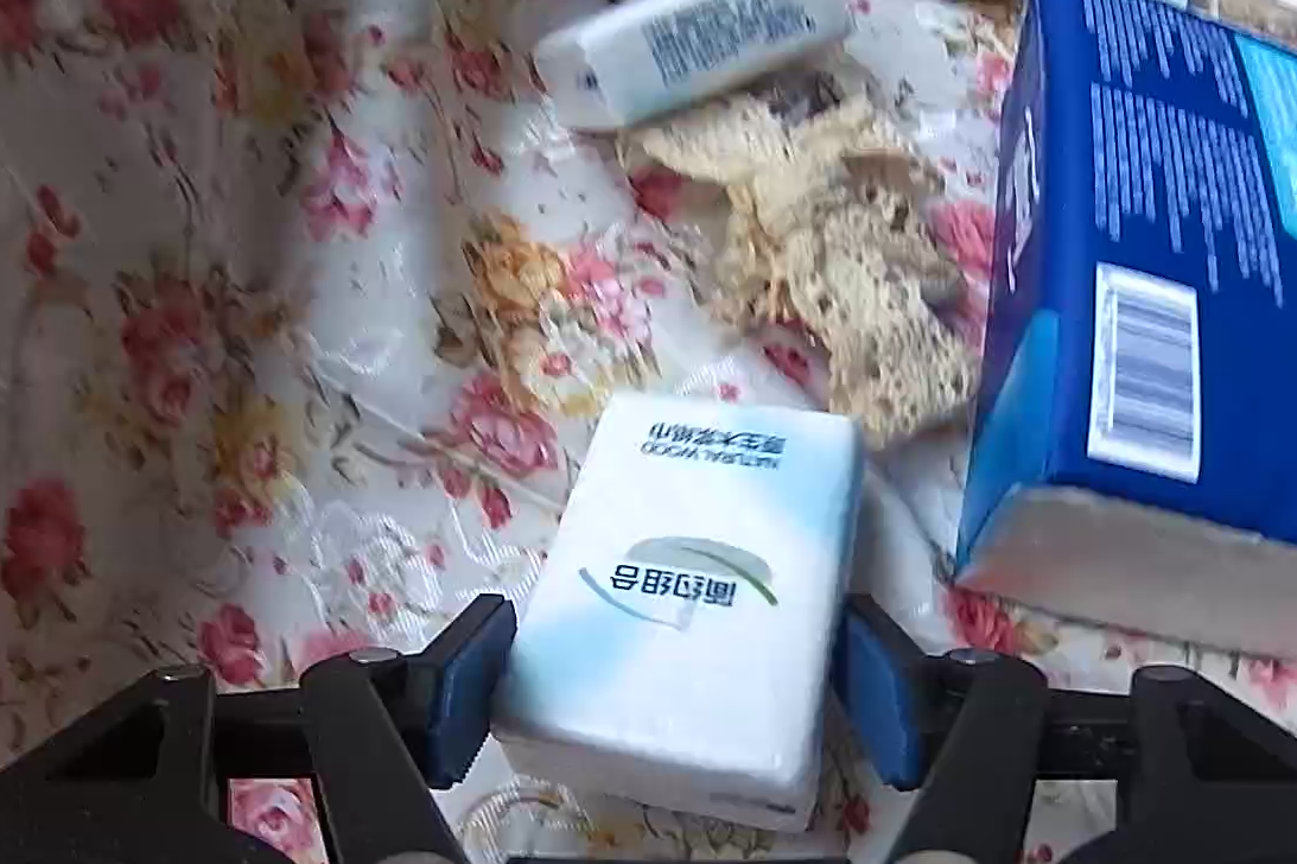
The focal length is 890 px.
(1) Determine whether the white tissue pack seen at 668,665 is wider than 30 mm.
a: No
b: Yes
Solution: b: Yes
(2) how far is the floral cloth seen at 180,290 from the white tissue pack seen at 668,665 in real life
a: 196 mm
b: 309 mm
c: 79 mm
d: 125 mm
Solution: d: 125 mm
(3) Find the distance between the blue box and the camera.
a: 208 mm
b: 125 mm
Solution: b: 125 mm
